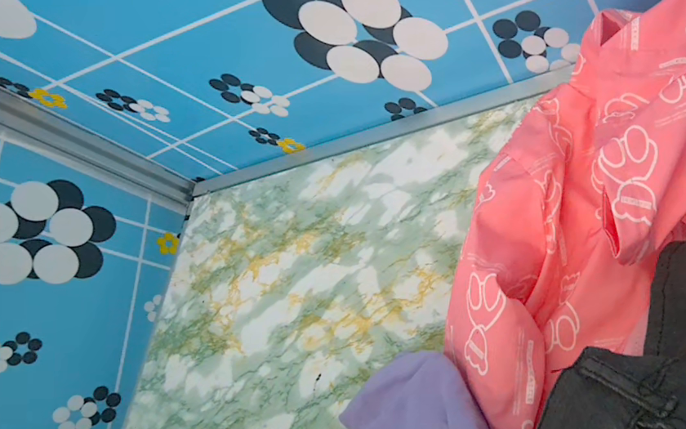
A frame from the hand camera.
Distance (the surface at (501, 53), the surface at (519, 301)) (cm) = 25.7
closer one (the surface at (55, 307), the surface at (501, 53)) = surface at (501, 53)
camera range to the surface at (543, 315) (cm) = 41.8
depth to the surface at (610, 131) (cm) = 34.5
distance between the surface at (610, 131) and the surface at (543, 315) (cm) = 15.2
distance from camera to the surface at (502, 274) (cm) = 39.9
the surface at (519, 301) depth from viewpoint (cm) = 42.3
